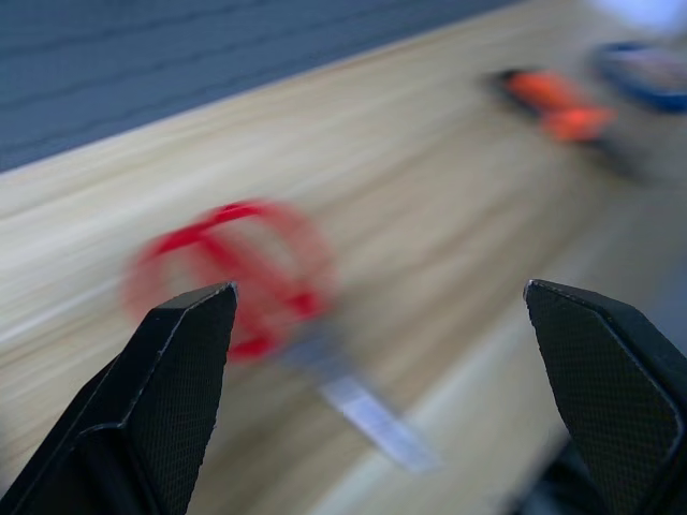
What distance separates the point at <451, 184> from the camera?

about 310 millimetres

How far into the scene is the point at <50, 361>, counting from the camera?

about 184 millimetres

Farther one, the point at <598, 349> or the point at <435, 219>?

the point at <435, 219>

What's the spatial distance between the point at <435, 219> and the point at <474, 390>?

about 116 millimetres

